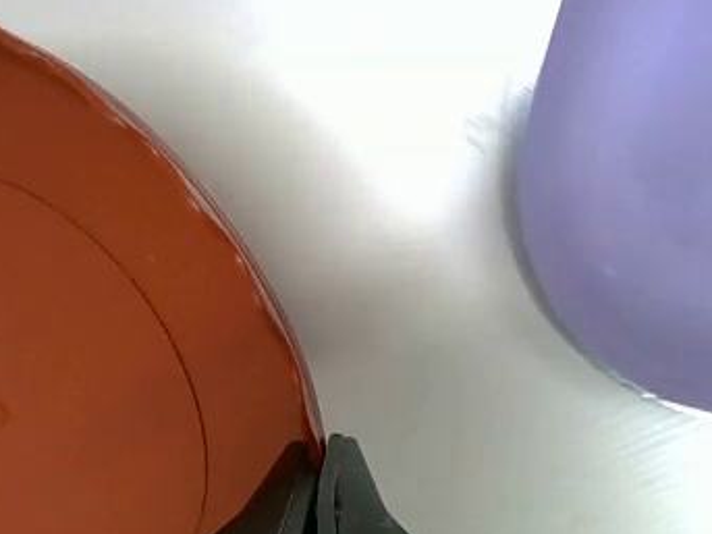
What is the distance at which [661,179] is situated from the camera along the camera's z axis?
0.604 ft

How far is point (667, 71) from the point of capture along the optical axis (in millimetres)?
180

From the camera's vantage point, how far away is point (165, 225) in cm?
14.7

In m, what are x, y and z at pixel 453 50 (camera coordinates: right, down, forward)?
(0.022, -0.047, 0.187)

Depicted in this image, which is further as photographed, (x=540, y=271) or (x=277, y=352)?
(x=540, y=271)

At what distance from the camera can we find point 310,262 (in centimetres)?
20.4

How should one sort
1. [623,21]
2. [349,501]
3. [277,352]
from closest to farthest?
[349,501] → [277,352] → [623,21]

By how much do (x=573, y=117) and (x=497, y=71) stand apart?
0.065ft

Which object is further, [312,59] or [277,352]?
[312,59]

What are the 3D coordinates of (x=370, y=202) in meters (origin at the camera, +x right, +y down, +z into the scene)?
(0.003, -0.015, 0.198)

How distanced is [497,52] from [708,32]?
0.144 feet

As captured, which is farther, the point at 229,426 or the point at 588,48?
the point at 588,48

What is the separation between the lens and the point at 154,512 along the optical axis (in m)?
0.17

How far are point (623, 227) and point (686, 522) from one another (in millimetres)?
77

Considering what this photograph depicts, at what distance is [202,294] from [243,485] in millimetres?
39

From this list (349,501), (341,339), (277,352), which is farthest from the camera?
(341,339)

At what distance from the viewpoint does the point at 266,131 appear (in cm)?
19.9

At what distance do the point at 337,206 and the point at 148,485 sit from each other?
0.08 meters

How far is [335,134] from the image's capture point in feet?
0.64

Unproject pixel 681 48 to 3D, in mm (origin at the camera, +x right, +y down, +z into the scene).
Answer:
(69, -46, 178)

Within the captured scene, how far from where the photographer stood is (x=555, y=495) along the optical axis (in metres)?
0.20

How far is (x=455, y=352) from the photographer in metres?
0.20

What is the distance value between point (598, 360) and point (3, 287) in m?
0.13
